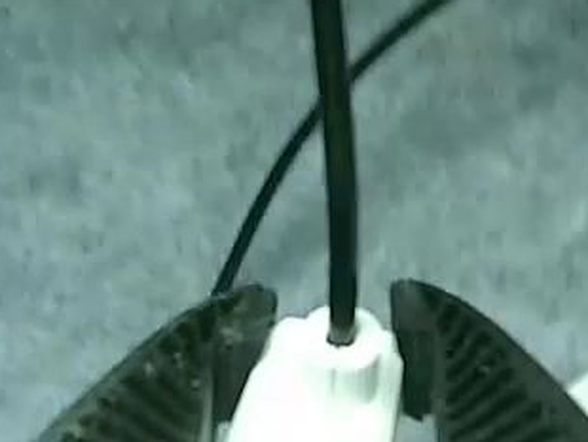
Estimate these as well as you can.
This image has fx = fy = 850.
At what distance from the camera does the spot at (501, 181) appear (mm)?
186 mm

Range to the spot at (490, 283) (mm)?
185 mm

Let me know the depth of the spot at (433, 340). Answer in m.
0.12 m

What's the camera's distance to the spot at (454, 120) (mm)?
191 mm

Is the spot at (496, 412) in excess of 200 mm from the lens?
No

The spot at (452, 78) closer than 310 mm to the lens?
Yes

